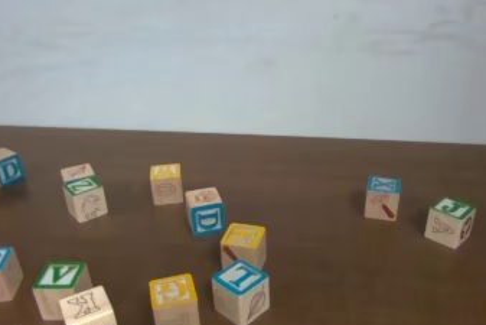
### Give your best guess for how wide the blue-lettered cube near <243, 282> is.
0.043 m

